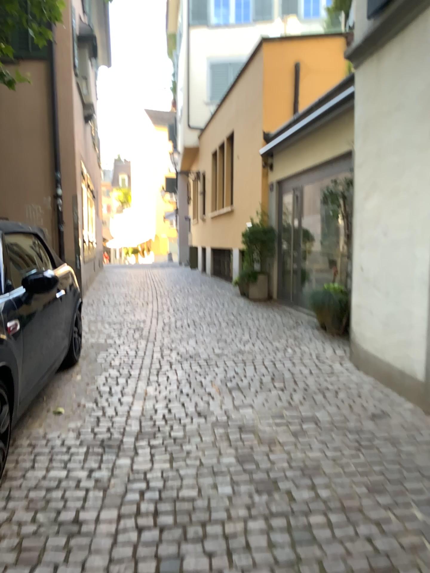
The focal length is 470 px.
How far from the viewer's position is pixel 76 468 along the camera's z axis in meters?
2.66

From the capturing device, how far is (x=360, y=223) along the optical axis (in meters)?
4.39

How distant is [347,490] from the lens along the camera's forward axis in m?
2.38

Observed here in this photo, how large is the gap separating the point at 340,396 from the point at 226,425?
41.5 inches

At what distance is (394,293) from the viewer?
376cm

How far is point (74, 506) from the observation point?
7.50 ft

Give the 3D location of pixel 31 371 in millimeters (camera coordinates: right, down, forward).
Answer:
(-1235, 618, 3207)

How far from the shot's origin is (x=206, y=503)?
230cm

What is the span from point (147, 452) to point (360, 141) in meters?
3.25

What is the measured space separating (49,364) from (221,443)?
1.63 meters

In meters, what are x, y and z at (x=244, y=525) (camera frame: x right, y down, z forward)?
(0.13, 1.10, 2.12)

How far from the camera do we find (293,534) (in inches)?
80.2

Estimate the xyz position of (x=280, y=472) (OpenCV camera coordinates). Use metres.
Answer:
(0.36, 1.04, 2.57)

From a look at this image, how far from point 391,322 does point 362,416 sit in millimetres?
867

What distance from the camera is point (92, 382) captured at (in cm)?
419

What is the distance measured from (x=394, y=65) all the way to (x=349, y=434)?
9.13ft

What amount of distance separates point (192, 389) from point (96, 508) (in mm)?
1793

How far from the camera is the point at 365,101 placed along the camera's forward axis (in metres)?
4.20
